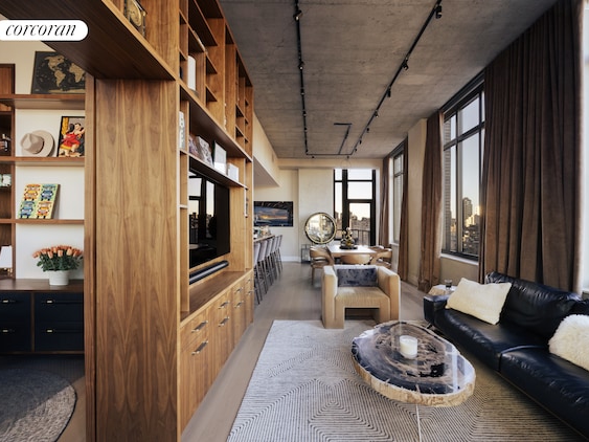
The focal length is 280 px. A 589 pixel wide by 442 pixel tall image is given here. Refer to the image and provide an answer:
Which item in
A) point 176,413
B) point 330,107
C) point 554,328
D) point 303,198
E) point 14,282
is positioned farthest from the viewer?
point 303,198

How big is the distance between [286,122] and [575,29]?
4382 mm

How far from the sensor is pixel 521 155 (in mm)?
2980

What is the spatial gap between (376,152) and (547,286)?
252 inches

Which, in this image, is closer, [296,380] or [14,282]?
[296,380]

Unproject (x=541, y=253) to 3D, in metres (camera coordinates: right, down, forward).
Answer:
(2.58, 0.34, 2.74)

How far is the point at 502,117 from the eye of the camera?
327 centimetres

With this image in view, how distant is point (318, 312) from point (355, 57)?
356cm

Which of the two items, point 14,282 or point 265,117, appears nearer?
point 14,282

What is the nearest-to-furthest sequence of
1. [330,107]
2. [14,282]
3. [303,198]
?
[14,282], [330,107], [303,198]

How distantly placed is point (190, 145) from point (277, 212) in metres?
7.48

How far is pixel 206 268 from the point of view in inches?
108

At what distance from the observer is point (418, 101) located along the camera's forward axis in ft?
15.5

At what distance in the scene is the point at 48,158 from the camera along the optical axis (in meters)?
2.72

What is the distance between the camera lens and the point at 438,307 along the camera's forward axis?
9.89ft

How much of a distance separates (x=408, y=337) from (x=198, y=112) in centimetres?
226

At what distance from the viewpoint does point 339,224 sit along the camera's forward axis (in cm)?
976

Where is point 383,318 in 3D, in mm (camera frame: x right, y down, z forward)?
(1135, 1237, 3436)

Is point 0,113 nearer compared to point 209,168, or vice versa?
point 209,168

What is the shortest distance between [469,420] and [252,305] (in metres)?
2.57

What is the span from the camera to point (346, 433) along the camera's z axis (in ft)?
5.80

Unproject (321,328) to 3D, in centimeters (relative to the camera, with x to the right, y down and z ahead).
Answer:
(35, 135, 346)

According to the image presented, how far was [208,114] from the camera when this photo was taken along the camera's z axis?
7.36 feet
